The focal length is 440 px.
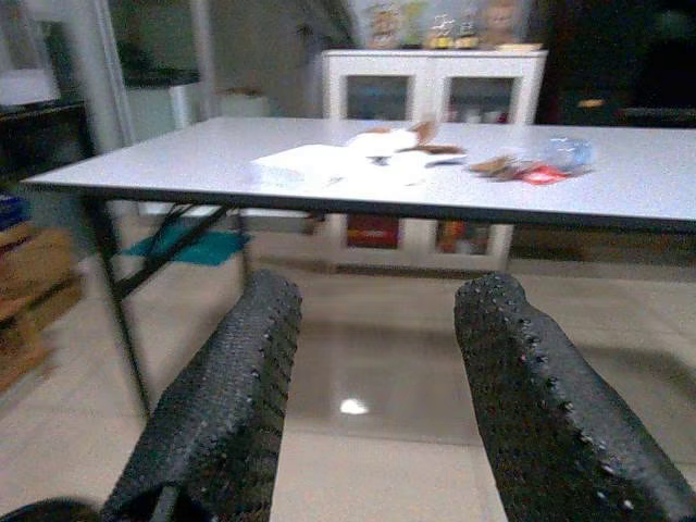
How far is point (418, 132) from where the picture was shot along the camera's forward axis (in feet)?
2.509

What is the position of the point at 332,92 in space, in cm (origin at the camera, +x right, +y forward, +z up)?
(-4.7, 152.4, 56.8)

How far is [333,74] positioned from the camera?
1.502 m

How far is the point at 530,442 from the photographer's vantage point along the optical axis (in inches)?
2.64

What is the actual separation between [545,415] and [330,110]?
62.24 inches

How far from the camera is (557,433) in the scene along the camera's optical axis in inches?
2.41

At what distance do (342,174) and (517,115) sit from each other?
102.9cm

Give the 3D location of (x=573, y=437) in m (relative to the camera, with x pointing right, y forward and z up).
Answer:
(0.031, 0.059, -0.024)

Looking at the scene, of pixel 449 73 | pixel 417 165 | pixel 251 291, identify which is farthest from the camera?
pixel 449 73

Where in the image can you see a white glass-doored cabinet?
(436, 81)

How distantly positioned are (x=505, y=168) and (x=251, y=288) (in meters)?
0.685

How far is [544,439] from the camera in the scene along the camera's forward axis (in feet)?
0.209

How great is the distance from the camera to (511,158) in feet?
2.333

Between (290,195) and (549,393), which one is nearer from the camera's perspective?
(549,393)

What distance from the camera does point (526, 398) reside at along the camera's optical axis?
68 mm

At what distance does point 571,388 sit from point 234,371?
4.9 centimetres

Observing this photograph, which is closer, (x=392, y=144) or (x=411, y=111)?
(x=392, y=144)

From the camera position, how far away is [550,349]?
0.230 feet
